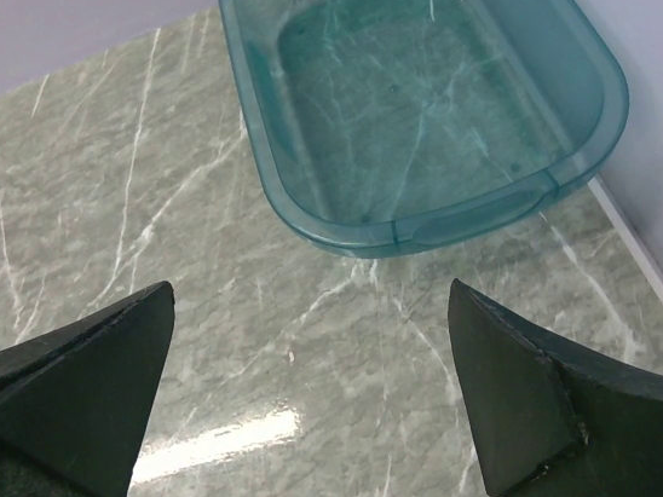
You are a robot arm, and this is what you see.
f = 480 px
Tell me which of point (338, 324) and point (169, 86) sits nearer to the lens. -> Point (338, 324).
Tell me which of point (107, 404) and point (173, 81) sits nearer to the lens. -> Point (107, 404).
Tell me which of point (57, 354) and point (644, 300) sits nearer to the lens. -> Point (57, 354).
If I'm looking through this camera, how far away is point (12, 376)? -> 7.7 centimetres.
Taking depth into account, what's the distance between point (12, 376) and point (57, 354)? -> 1.2 centimetres.
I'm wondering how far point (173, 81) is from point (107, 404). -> 47.6 centimetres.
